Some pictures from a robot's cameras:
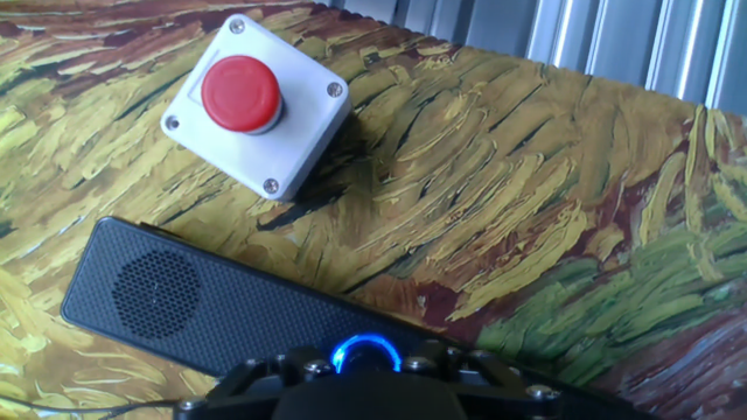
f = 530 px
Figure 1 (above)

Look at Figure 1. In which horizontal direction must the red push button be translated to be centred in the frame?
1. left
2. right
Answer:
2
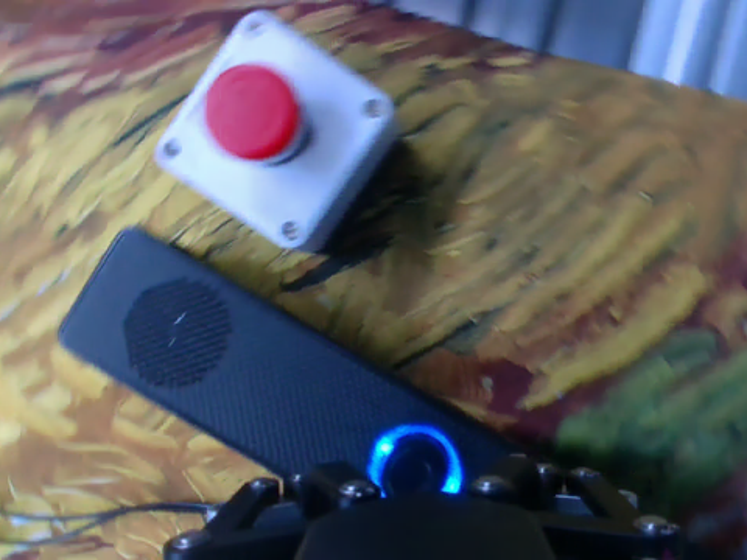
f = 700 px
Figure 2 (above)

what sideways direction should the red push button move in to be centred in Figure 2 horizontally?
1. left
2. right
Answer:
2
